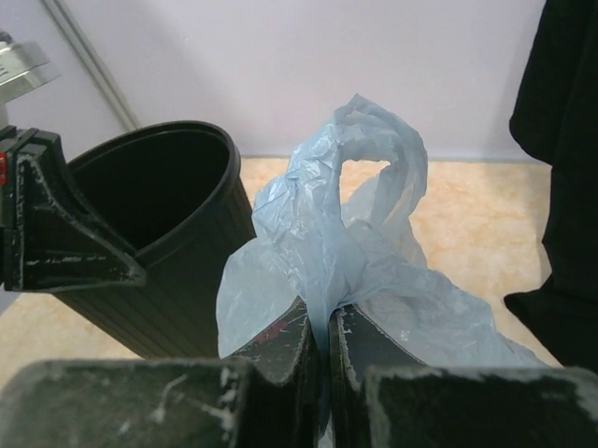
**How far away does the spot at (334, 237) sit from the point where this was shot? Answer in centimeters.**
11.1

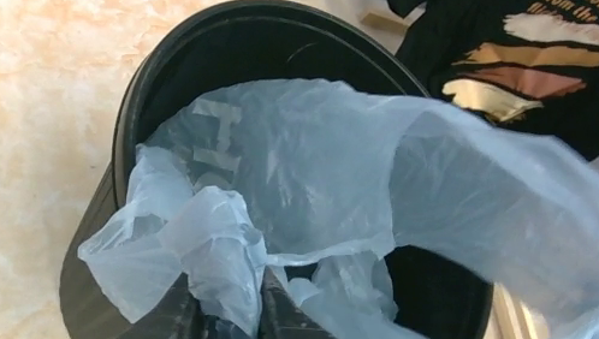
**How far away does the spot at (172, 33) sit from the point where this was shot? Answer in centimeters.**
25.5

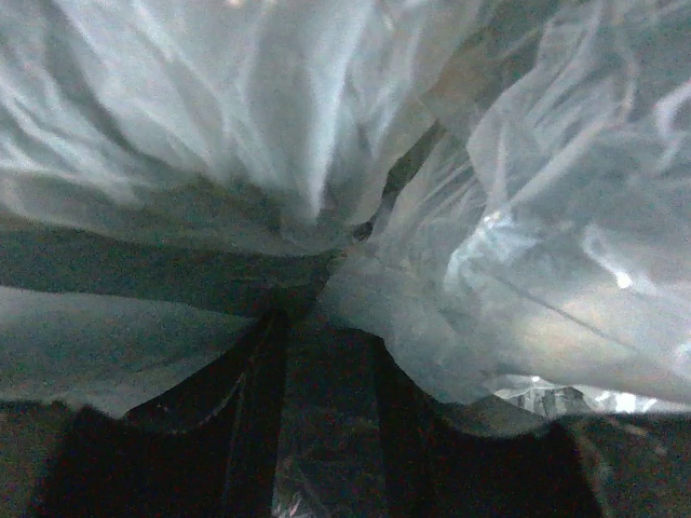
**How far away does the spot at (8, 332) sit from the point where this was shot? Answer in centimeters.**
10.5

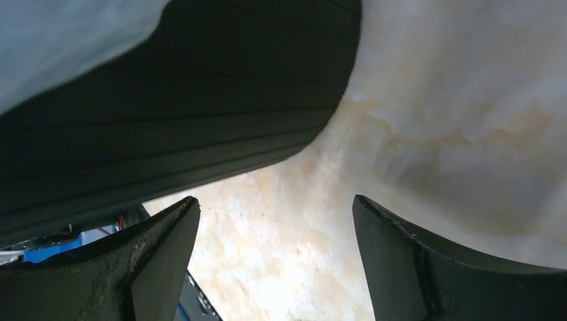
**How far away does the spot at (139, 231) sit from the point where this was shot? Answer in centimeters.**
9.4

